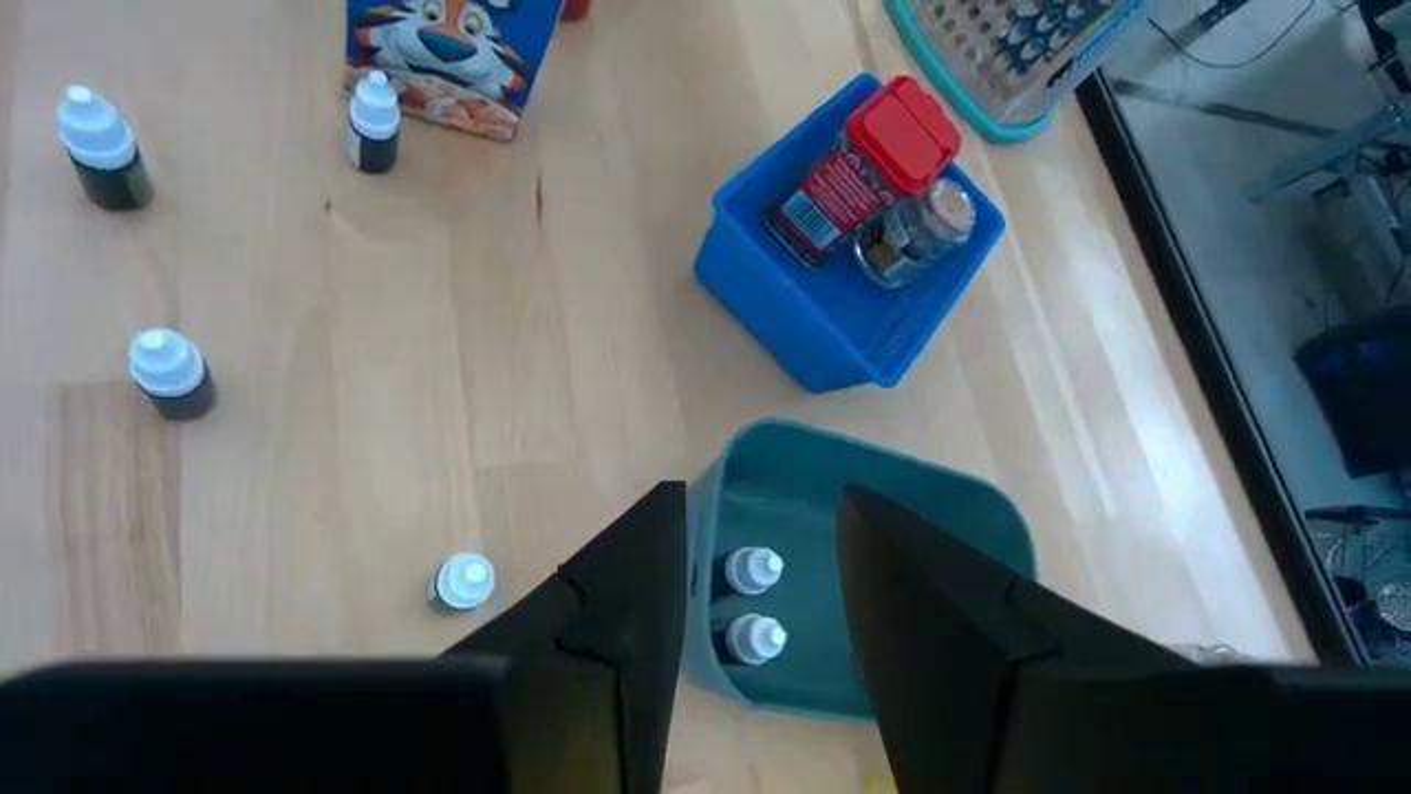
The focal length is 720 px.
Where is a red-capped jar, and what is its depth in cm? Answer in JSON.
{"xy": [894, 151], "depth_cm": 32.3}
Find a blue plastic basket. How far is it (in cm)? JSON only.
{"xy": [805, 329], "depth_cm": 31.9}
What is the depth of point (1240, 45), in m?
3.120
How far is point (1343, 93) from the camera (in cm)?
348.8
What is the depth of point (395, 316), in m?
0.285
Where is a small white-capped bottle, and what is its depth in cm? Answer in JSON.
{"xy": [375, 111], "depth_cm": 27.1}
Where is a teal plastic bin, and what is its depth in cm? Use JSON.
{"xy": [761, 499], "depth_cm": 32.2}
